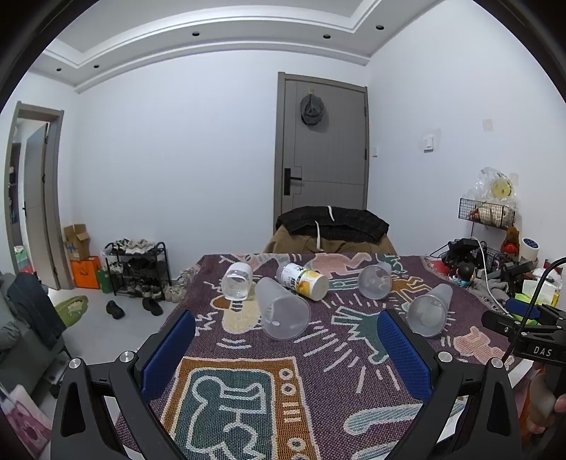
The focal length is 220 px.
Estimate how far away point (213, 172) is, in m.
1.700
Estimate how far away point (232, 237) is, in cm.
187.8
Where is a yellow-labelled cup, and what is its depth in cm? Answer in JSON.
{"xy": [306, 281], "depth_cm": 47.6}
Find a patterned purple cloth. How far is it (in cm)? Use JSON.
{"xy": [318, 354], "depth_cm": 31.6}
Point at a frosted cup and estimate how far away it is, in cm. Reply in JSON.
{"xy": [280, 306], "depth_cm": 33.9}
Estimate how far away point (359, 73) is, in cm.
155.6
